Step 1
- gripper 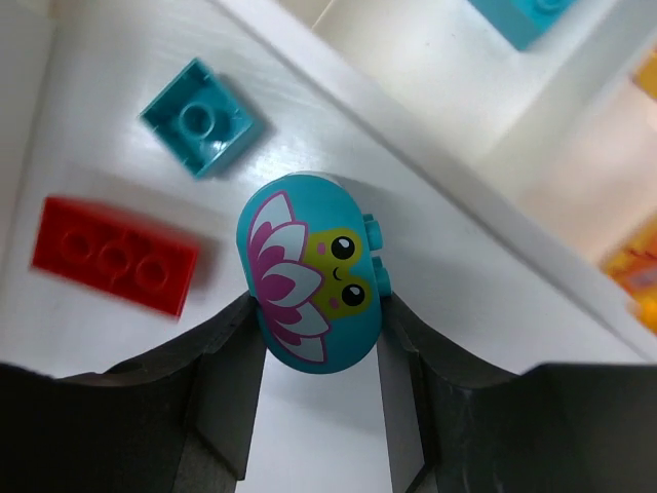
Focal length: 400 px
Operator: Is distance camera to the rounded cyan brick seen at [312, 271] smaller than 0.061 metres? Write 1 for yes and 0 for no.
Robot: 0
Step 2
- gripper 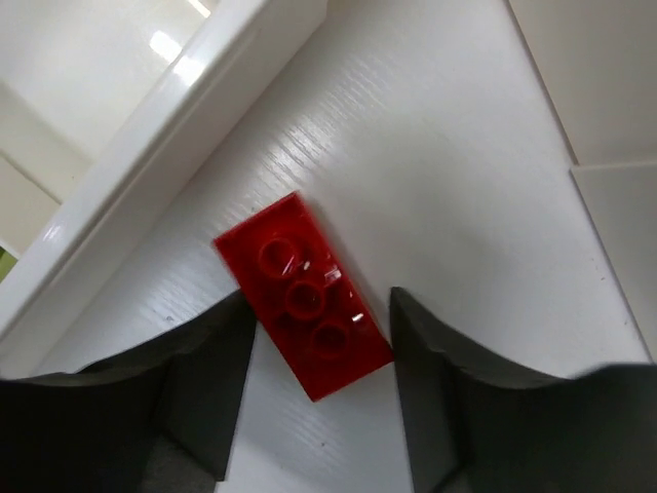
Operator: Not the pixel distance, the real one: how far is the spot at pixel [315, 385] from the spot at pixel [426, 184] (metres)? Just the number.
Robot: 0.078
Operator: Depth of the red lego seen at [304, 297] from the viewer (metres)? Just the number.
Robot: 0.125
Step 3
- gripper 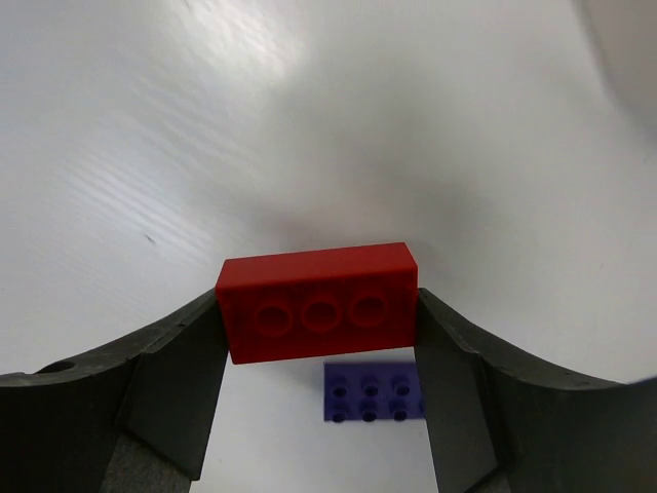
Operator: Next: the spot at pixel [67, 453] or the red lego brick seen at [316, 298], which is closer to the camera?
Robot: spot at pixel [67, 453]
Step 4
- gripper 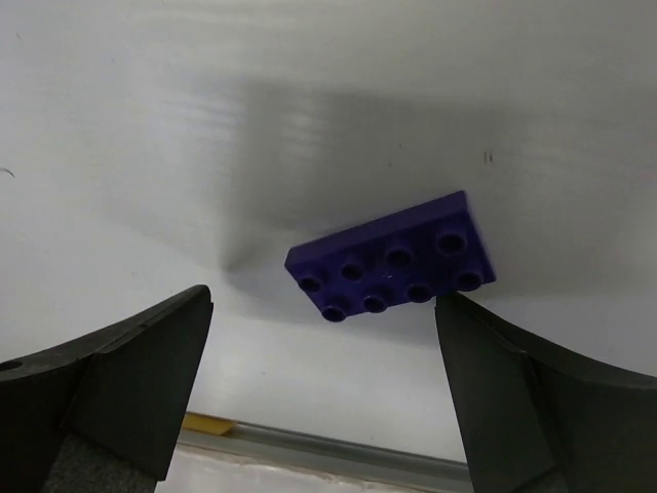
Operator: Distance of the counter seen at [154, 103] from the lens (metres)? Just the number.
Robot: 0.116
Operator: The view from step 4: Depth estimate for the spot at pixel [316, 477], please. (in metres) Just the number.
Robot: 0.266
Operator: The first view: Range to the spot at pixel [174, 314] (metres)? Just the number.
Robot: 0.162
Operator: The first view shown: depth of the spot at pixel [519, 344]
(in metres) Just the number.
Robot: 0.181
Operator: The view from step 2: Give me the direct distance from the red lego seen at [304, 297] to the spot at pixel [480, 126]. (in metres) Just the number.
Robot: 0.084
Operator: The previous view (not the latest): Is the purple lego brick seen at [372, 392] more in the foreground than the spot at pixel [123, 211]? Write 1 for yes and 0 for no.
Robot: 0
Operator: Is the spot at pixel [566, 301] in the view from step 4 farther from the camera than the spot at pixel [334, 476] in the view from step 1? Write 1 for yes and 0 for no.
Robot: 0
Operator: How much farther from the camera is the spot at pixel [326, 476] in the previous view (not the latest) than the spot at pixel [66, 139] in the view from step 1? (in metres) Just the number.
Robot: 0.066
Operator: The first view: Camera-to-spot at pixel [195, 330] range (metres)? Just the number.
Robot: 0.099
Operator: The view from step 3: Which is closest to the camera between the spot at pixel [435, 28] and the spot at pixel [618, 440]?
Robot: spot at pixel [618, 440]
